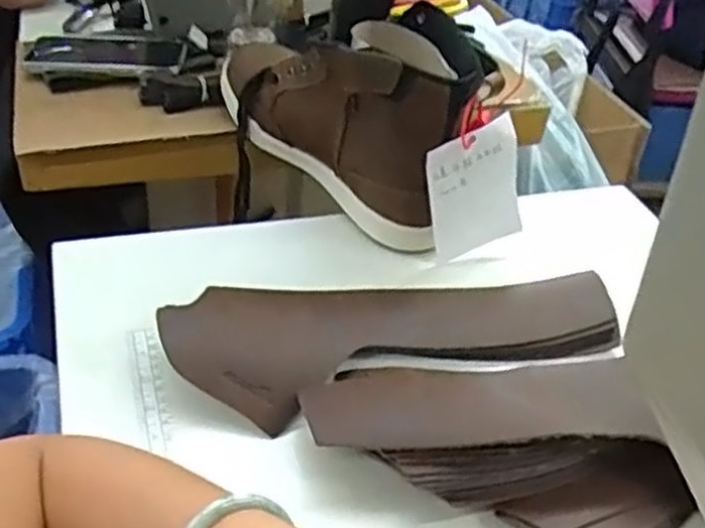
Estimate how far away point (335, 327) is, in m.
0.548
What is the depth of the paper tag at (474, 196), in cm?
61.7
